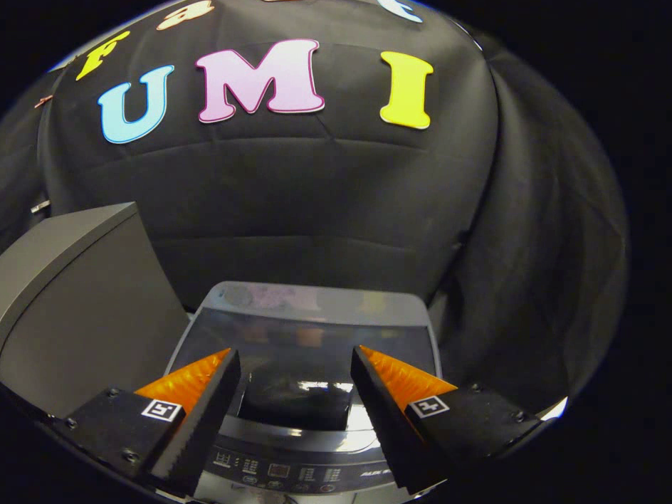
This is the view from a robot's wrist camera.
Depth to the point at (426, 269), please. 92.2 cm
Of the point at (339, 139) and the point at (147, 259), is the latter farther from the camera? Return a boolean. false
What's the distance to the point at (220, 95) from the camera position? 45.1 cm
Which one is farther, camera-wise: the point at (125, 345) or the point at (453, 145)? the point at (453, 145)
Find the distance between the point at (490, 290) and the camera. 67.6 cm
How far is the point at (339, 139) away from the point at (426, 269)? 67.0 cm
